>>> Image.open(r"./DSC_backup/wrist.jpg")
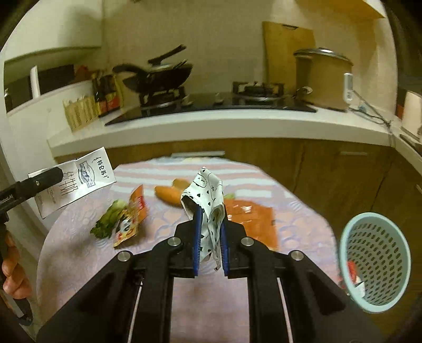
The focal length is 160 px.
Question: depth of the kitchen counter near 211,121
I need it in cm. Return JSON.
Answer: {"answer_cm": 37.2}

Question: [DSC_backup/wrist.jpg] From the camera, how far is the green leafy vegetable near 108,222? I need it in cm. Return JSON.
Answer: {"answer_cm": 24.5}

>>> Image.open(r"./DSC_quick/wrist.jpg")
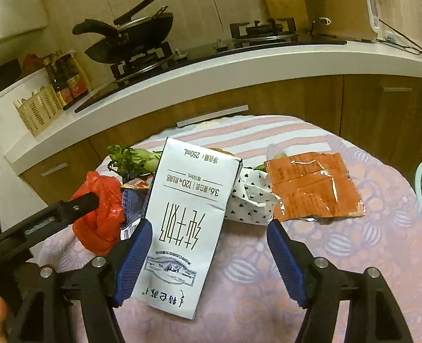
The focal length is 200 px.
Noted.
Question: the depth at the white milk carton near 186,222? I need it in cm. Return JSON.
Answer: {"answer_cm": 13.3}

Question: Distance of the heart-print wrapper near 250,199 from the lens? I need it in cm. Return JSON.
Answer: {"answer_cm": 16.9}

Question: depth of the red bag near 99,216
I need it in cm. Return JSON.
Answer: {"answer_cm": 17.2}

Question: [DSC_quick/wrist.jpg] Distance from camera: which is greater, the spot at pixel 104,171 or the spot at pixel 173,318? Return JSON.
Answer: {"answer": "spot at pixel 104,171"}

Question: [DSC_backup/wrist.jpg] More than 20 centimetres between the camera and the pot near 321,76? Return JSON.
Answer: {"answer": true}

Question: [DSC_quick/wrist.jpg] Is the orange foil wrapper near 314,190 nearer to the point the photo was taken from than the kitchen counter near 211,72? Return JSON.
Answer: {"answer": true}

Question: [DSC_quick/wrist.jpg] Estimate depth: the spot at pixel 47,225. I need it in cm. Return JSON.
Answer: {"answer_cm": 11.5}

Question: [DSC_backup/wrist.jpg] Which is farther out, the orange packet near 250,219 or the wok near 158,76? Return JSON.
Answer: {"answer": "wok"}

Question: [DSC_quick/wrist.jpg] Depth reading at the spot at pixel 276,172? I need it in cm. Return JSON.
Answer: {"answer_cm": 21.0}

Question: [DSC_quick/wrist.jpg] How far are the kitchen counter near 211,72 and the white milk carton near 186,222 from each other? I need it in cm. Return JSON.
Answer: {"answer_cm": 27.4}

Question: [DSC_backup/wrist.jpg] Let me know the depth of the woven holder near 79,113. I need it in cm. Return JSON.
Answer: {"answer_cm": 57.2}

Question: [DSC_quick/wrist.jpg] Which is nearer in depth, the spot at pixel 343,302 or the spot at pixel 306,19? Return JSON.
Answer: {"answer": "spot at pixel 343,302"}

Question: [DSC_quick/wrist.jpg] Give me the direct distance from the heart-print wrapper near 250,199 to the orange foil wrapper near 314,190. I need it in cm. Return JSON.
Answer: {"answer_cm": 7.6}

